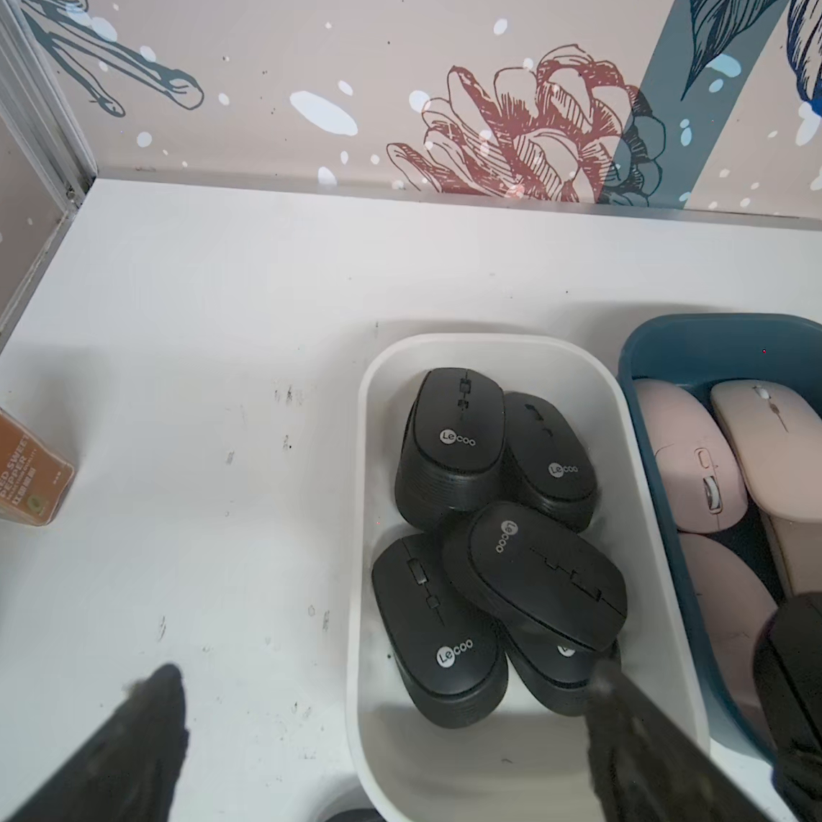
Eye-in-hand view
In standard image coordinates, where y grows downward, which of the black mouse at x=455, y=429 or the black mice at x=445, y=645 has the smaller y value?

the black mouse

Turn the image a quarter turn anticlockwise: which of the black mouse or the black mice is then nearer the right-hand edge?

the black mice

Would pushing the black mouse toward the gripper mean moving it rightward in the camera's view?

no

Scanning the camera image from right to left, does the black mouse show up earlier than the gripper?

yes

